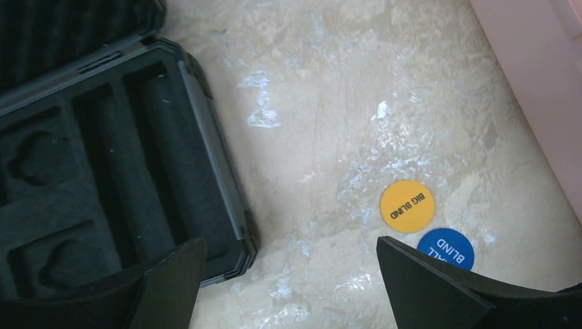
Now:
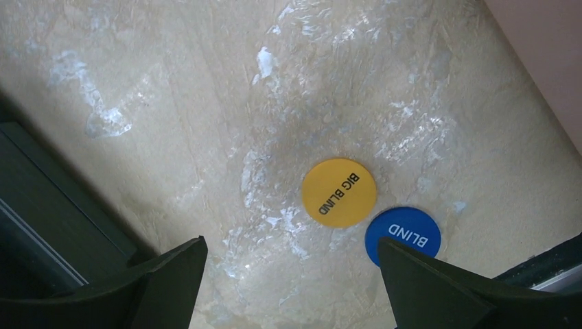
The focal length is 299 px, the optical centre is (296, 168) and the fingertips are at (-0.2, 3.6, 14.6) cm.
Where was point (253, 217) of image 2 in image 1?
[339, 209]
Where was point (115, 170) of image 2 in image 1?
[254, 150]
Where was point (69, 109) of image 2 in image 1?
[244, 103]
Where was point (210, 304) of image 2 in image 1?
[277, 276]
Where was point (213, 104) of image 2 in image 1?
[340, 125]
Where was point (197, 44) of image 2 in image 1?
[344, 88]
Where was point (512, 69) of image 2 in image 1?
[534, 152]
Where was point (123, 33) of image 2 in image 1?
[301, 71]
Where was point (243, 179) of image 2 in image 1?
[343, 179]
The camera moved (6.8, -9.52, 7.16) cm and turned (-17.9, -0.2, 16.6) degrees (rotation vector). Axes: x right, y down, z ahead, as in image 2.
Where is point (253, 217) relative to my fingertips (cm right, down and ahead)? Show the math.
Match in image 1: (339, 209)
Lens distortion: small
Without the rotation = (339, 209) rotated by (17.9, 0.2, -16.6) degrees = (337, 102)
Disparity in y = 102 - 217 = -115 px
Pixels from centre = 102 - 168 = -66 px
Depth = (focal length · move down - pixels from centre · move ahead) / disparity = (299 · (-9.52) - (-66) · 7.16) / (-115) = (-2846.48 - (-472.56)) / (-115) = -2373.92 / (-115) = 20.6 cm
Right of the camera = (x - centre x) · depth / focal length = (253 - 296) · 20.6 / 299 = -3.0 cm
Down from the camera = (y - centre y) · depth / focal length = (217 - 168) · 20.6 / 299 = 3.4 cm
From the fingertips = (right, down, depth) - fingertips = (-3.0, 3.4, 20.6) - (-0.2, 3.6, 14.6) = (-2.8, -0.2, 6.0) cm
Between the fingers? no
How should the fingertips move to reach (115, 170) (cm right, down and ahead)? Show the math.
Match in image 1: (254, 150)
Lens distortion: small
Without the rotation = (254, 150) rotated by (17.9, 0.2, -16.6) degrees = (235, 67)
Disparity in x = 235 - 115 = 120 px
Pixels from centre = 235 - 296 = -61 px
Depth = (focal length · move right - pixels from centre · move ahead) / disparity = (299 · 6.8 - (-61) · 7.16) / 120 = (2033.2 - (-436.76)) / 120 = 2469.96 / 120 = 20.6 cm
Right of the camera = (x - centre x) · depth / focal length = (115 - 296) · 20.6 / 299 = -12.5 cm
Down from the camera = (y - centre y) · depth / focal length = (170 - 168) · 20.6 / 299 = 0.1 cm
From the fingertips = (right, down, depth) - fingertips = (-12.5, 0.1, 20.6) - (-0.2, 3.6, 14.6) = (-12.3, -3.5, 6.0) cm
Between the fingers? no
